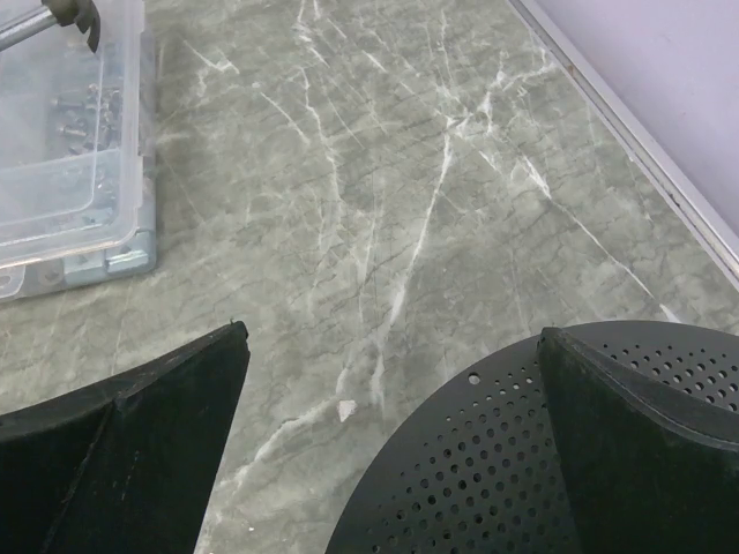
does the point at (320,177) sit further than 22 centimetres away from the lens
Answer:
yes
Please estimate how far the point at (605,244) lies from the point at (476,185).
Answer:
7.4 centimetres
So how far away from us is the point at (476,271) in this picture?
Answer:
24.3 centimetres
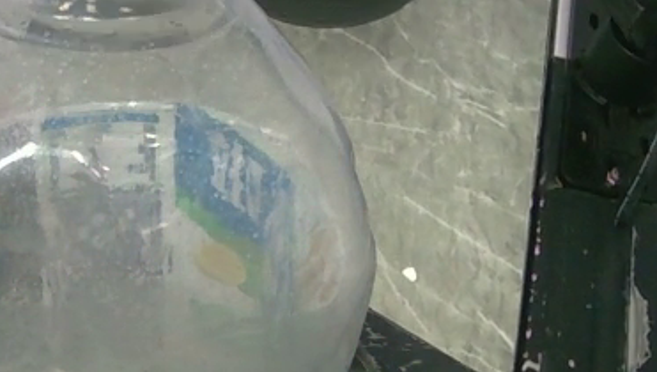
does the point at (195,158) sit further than 10 centimetres away from the lens
Answer:
no
Please estimate how far the point at (507,179) lies from the point at (112,358).
Answer:
53.7 centimetres
So how far away from us is the point at (424,82) in this picture?
Answer:
62.6 centimetres
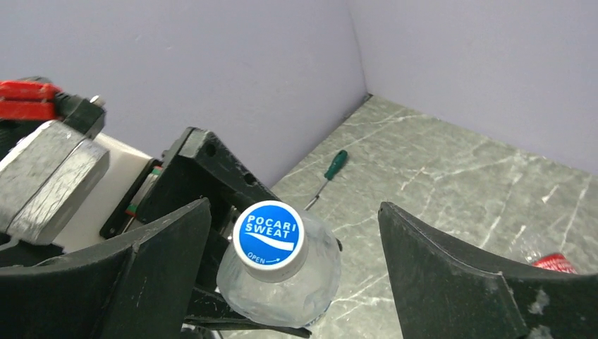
does the point at (530,211) sit further than 20 centimetres away from the lens
Answer:
yes
Please estimate how far the point at (530,211) lies from the point at (230,63).
Answer:
65.1 centimetres
So how far away from us is the point at (142,309) in this picture?
Answer:
8.9 centimetres
